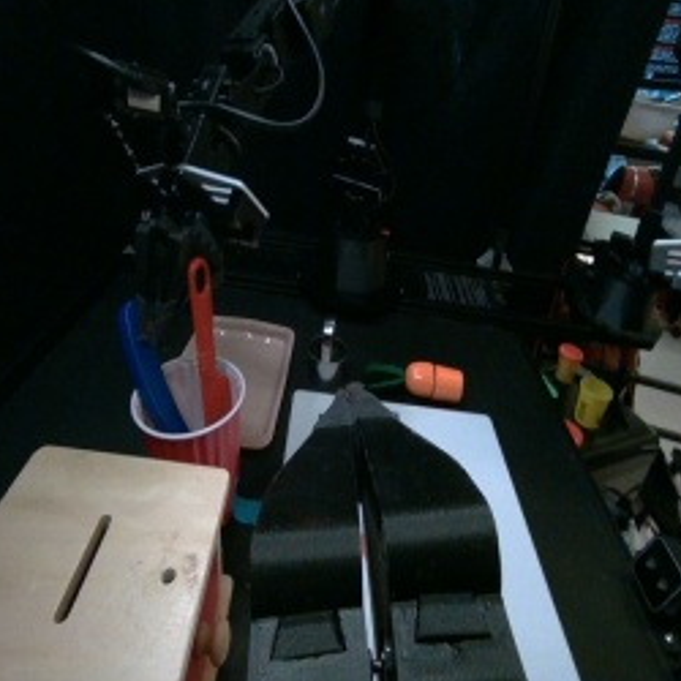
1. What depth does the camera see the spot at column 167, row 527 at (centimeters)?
around 29.0 cm
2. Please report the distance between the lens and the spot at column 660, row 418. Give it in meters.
around 1.555 m
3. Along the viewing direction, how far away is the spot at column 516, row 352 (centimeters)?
around 71.2 cm
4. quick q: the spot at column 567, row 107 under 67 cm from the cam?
no
